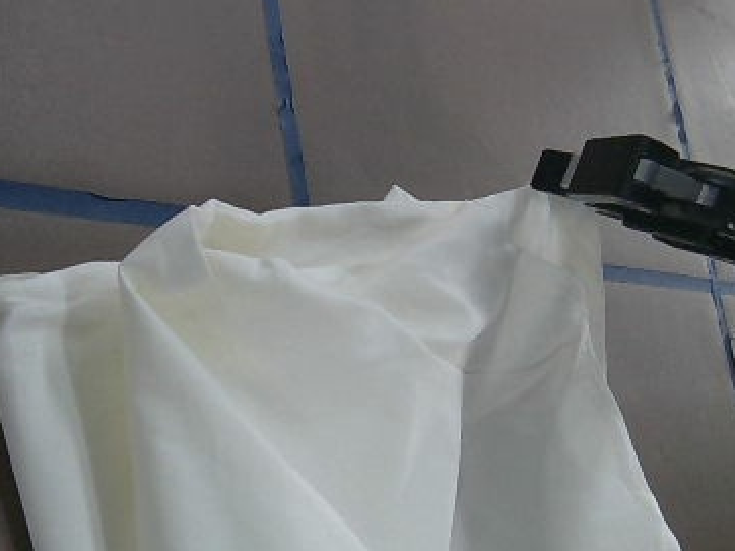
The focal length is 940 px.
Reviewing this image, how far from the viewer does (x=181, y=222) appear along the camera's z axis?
0.335 m

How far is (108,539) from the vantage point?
296 mm

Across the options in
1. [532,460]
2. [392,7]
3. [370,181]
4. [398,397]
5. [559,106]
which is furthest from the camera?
[559,106]

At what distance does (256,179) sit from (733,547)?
1.348 feet

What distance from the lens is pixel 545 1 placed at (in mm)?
625

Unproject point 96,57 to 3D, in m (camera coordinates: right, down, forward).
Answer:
(-0.103, -0.083, 0.360)

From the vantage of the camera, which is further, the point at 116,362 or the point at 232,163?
the point at 232,163

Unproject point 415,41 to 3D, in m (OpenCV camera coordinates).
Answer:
(0.025, -0.123, 0.511)

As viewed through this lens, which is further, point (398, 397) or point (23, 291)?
point (398, 397)

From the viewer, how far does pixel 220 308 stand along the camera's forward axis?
1.113ft

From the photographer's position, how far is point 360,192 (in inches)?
17.59

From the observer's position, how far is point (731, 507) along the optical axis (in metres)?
0.622

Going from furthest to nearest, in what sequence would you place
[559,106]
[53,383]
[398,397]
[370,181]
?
[559,106] → [370,181] → [398,397] → [53,383]

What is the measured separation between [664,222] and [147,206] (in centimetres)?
20.4

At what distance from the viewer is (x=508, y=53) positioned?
577 millimetres

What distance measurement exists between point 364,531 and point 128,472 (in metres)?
0.105

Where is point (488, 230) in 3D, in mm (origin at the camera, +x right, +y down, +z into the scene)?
(51, -19, 404)

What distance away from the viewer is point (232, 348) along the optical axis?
340 mm

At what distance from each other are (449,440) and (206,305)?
0.420 ft

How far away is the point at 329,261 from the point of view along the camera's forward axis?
15.25 inches

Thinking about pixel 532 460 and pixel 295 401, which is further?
pixel 532 460

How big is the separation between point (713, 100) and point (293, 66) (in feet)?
1.530

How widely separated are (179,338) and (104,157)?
8.0 cm
